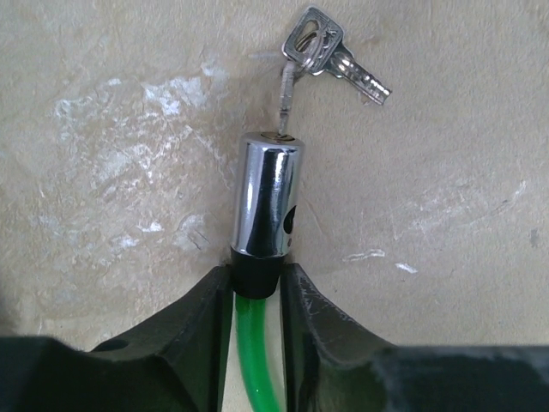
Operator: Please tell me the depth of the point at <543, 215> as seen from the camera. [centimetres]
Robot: About 14.6 centimetres.
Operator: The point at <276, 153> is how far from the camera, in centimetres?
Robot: 11.3 centimetres or so.
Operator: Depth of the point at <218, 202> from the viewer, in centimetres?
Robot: The point at <218, 202> sits about 14.2 centimetres away.
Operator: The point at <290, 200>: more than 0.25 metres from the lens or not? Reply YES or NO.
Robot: NO.
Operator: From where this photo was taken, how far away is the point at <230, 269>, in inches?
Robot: Estimated at 5.4 inches.
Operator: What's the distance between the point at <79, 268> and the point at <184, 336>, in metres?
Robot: I'd say 0.093 metres.
